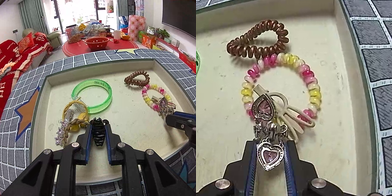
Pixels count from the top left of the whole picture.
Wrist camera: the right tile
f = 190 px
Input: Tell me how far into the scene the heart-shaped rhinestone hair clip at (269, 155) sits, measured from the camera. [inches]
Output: 5.0 inches.
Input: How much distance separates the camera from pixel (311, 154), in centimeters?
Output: 13.3 centimeters.
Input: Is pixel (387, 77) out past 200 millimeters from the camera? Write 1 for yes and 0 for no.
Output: 0
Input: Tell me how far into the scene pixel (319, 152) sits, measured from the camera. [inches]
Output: 5.2 inches.
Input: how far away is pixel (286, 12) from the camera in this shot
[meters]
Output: 0.197 meters.
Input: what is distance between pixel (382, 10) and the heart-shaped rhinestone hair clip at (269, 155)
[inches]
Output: 8.1 inches.
